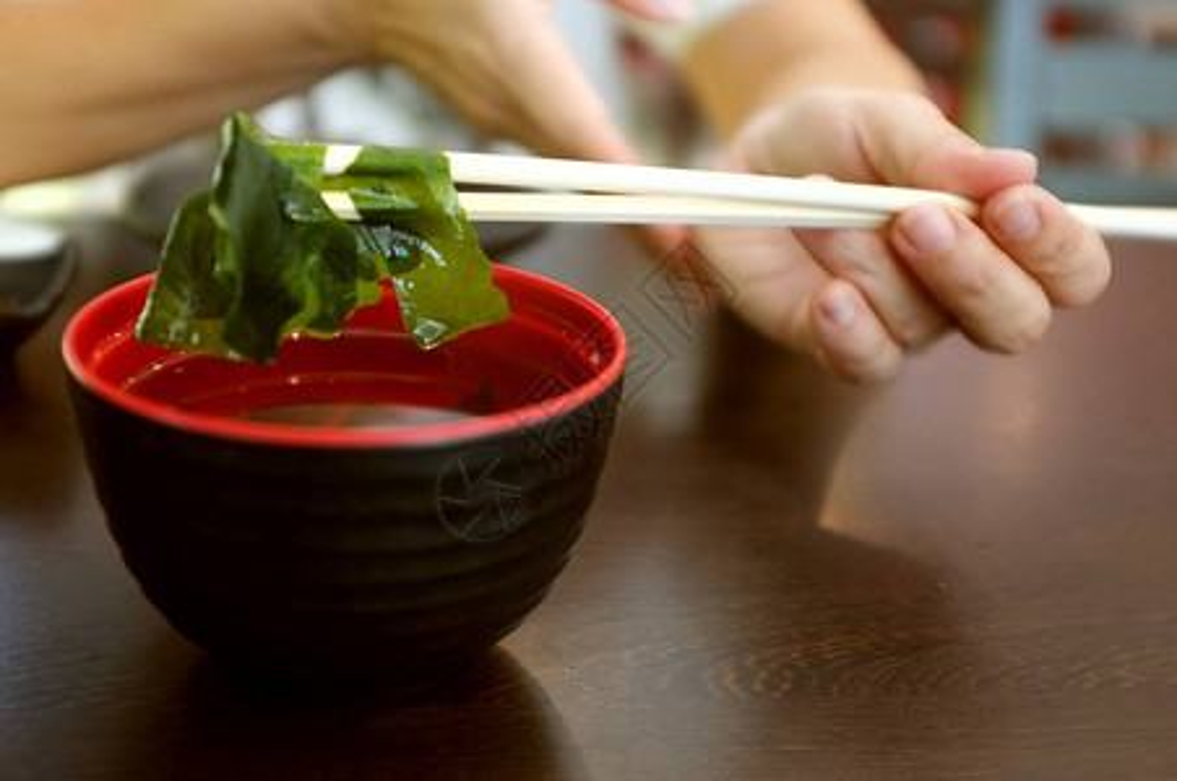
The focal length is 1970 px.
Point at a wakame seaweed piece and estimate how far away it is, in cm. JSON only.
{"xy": [311, 253], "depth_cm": 40.4}
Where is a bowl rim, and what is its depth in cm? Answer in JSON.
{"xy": [350, 433], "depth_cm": 36.8}
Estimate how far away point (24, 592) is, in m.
0.46
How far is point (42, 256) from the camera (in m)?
0.64
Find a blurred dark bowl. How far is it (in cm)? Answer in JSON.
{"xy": [350, 482], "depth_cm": 37.1}
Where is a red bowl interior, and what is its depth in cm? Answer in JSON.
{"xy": [360, 373], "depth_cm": 45.5}
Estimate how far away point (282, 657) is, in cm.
39.8
